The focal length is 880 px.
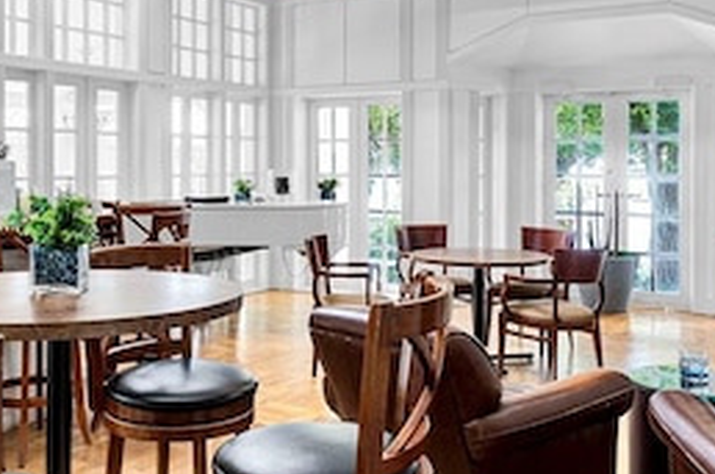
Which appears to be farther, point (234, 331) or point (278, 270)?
point (278, 270)

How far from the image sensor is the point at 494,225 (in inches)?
336

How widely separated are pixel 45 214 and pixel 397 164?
21.9 feet

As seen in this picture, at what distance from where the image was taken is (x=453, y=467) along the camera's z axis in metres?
2.88

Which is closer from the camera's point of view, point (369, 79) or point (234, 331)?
point (234, 331)

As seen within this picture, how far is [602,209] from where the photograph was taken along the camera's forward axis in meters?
8.40

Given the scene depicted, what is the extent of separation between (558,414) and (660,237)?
570 centimetres

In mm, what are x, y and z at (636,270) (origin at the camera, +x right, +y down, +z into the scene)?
(2507, 276, 8134)

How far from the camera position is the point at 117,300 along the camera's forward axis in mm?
2098

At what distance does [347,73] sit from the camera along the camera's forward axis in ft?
28.1

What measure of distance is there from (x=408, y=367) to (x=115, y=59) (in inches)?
233

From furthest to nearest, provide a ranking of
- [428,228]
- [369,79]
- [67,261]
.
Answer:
[369,79] → [428,228] → [67,261]

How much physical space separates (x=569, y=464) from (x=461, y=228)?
5227 millimetres

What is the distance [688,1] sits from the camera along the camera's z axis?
697 centimetres

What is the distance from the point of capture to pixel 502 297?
5.65 meters

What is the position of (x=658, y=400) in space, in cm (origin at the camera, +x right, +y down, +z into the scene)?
(95, 51, 290)

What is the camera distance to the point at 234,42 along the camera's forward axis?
8.47 metres

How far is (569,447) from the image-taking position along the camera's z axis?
306cm

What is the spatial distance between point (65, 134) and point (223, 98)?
77.8 inches

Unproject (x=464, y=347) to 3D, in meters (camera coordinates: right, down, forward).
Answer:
(0.32, 0.33, 2.72)

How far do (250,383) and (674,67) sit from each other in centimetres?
653

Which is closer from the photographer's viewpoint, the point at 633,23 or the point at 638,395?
the point at 638,395

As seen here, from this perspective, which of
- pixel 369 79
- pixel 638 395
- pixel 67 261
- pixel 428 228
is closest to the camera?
pixel 67 261
